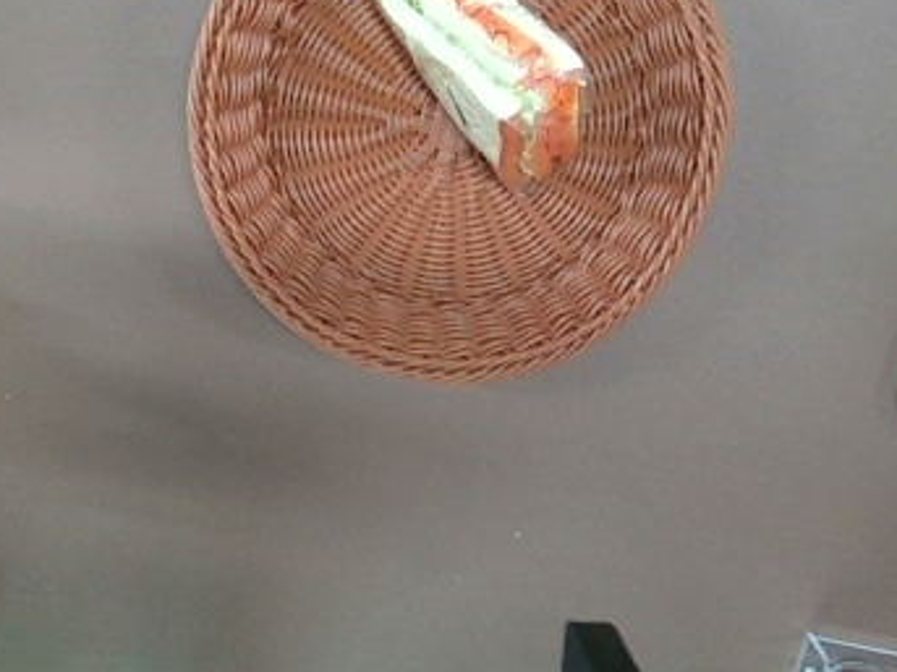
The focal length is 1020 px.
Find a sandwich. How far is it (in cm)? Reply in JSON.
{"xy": [477, 53], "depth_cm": 49.6}
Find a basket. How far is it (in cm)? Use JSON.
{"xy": [288, 194], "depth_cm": 61.0}
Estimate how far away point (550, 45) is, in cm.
48.2
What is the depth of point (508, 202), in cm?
60.4
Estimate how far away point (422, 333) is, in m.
0.60
